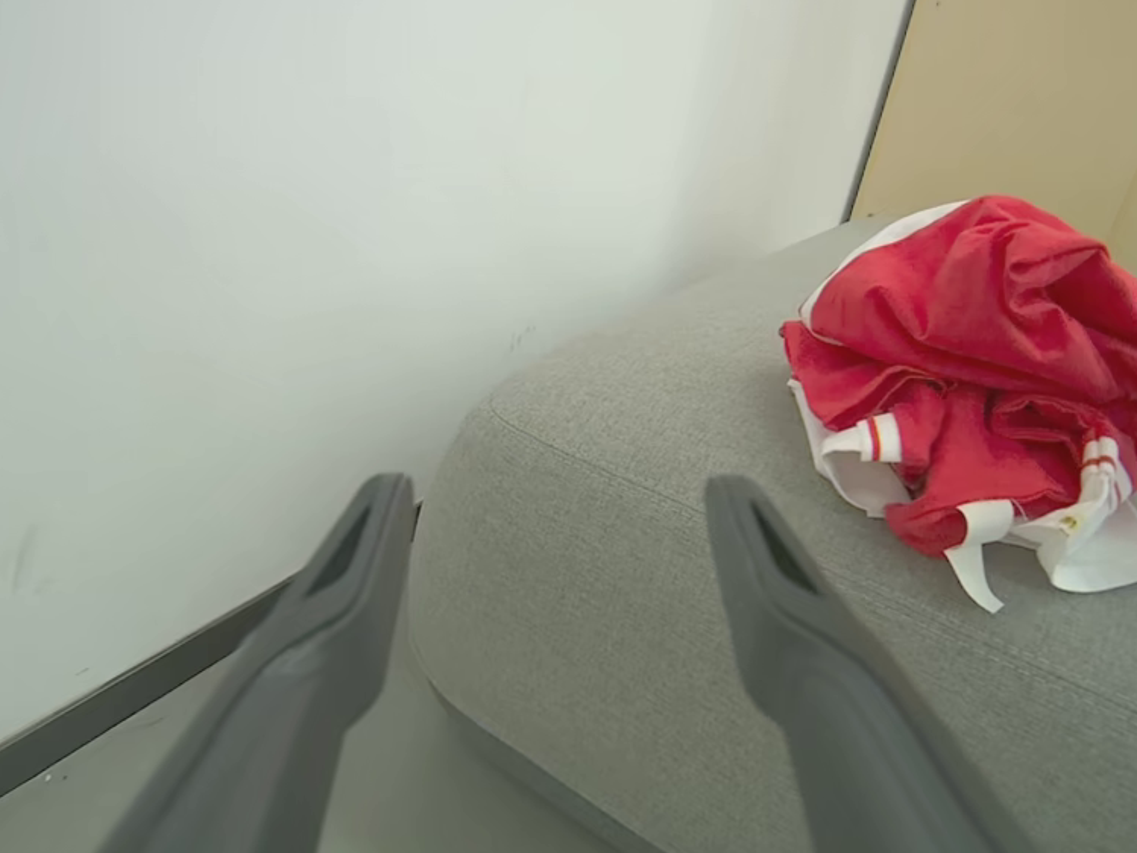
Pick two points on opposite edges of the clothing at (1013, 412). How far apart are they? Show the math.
Actual size: about 15.6 cm
Opposite edges: (909, 544), (1125, 273)
Size in pixels = sqrt((1125 - 909)^2 + (544 - 273)^2) = 347 px
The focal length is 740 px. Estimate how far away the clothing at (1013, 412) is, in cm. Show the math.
Depth = focal length * actual size / size in pixels = 740 * 15.6 / 347 = 33.3 cm
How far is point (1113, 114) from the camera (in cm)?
145.4
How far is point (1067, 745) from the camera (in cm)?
32.5
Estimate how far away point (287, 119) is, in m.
0.559
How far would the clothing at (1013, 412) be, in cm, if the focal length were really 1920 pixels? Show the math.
Depth = focal length * actual size / size in pixels = 1920 * 15.6 / 347 = 86.3 cm
